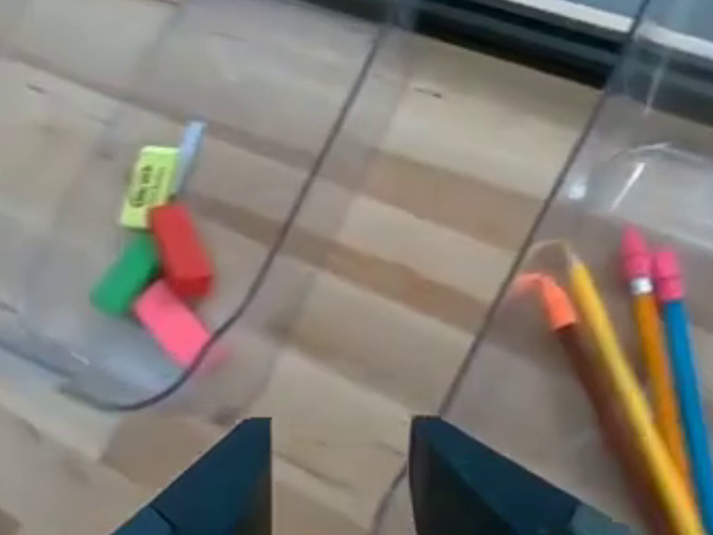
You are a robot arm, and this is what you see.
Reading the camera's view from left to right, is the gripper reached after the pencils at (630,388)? no
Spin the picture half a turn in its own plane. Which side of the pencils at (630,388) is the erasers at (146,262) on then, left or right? right
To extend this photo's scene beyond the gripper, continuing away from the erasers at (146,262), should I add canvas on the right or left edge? right
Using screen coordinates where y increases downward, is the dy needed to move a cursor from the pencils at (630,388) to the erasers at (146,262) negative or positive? negative
